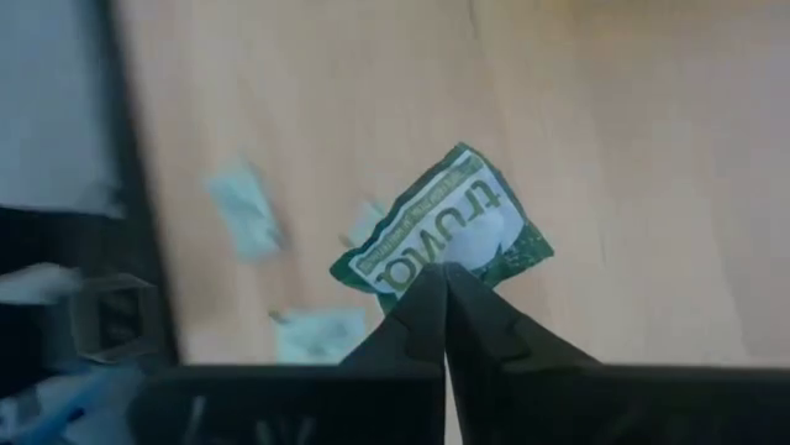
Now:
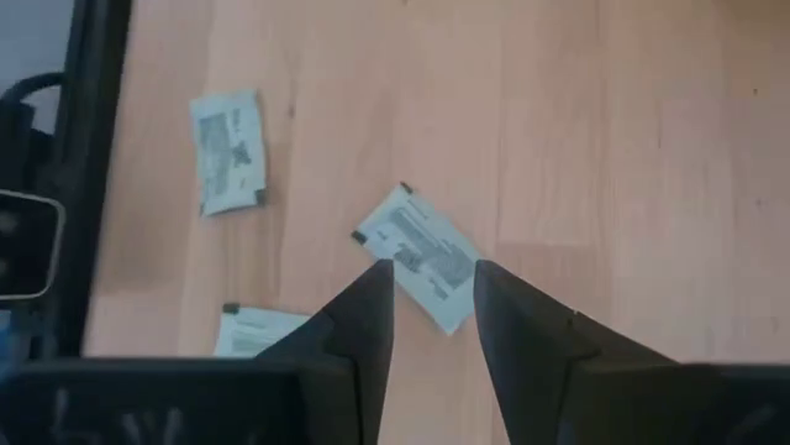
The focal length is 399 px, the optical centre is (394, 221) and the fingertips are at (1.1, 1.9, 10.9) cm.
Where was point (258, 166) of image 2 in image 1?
[268, 217]
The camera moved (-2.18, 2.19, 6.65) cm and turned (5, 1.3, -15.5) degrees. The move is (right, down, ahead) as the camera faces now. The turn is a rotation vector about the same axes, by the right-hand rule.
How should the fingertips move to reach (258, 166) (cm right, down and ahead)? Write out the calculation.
Match in image 1: (268, 217)
Lens distortion: small
Corrected for the turn = (268, 217) rotated by (-5, -1.3, 15.5) degrees = (259, 217)
Disparity in y = 217 - 166 = 51 px
Pixels from centre = 217 - 221 = -4 px
Depth = (focal length * move down - pixels from centre * move ahead) / disparity = (399 * 2.19 - (-4) * 6.65) / 51 = (873.81 - (-26.6)) / 51 = 900.41 / 51 = 17.7 cm
Right of the camera = (x - centre x) * depth / focal length = (258 - 394) * 17.7 / 399 = -6.0 cm
Down from the camera = (y - centre y) * depth / focal length = (166 - 221) * 17.7 / 399 = -2.4 cm
Offset = (right, down, depth) - fingertips = (-6.0, -2.4, 17.7) - (1.1, 1.9, 10.9) = (-7.1, -4.3, 6.8) cm
Between the fingers? no
